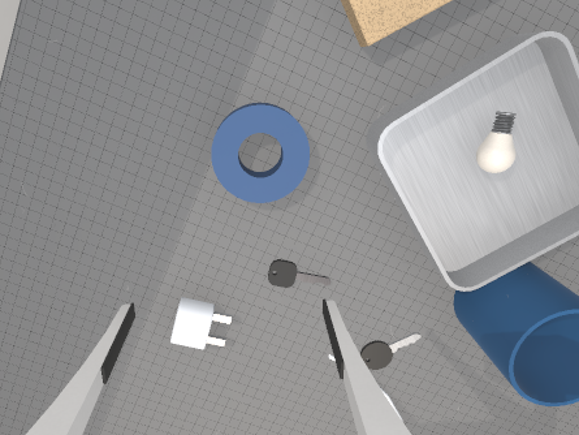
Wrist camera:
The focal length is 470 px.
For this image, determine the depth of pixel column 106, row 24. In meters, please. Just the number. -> 0.316
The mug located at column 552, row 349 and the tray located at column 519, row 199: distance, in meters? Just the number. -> 0.119
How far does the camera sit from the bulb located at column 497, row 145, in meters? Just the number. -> 0.342
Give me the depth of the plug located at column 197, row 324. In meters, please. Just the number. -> 0.366
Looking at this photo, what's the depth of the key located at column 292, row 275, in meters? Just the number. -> 0.383
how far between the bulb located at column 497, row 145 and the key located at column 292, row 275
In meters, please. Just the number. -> 0.178
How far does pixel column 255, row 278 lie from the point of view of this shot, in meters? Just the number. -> 0.385
